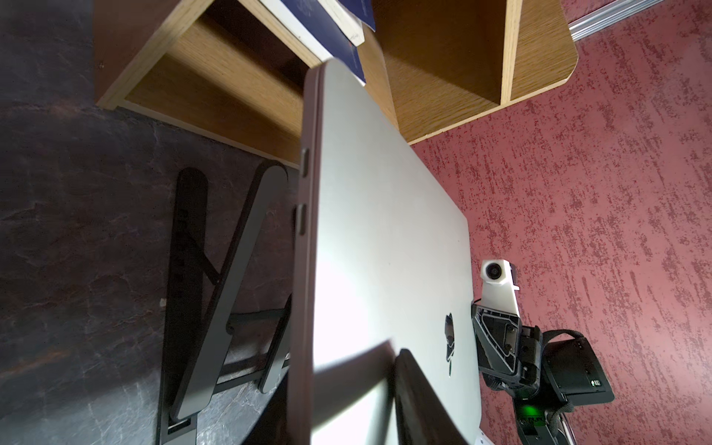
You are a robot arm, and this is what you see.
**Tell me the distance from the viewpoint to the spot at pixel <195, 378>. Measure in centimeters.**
19.8 centimeters

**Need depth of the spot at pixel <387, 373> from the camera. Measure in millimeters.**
85 millimeters

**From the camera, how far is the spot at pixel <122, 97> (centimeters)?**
21.0 centimeters

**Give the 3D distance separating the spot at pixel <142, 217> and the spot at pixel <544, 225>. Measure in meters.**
0.825 meters

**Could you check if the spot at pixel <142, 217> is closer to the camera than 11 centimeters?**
No

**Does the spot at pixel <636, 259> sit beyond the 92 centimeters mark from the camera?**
No

